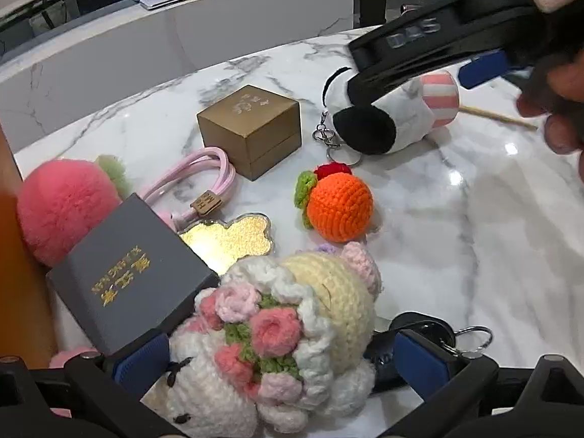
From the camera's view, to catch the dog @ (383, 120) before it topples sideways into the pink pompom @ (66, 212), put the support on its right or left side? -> left
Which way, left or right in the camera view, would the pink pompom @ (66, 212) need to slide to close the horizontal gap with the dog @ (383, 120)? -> right
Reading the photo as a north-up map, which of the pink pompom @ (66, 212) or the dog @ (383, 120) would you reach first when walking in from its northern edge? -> the dog
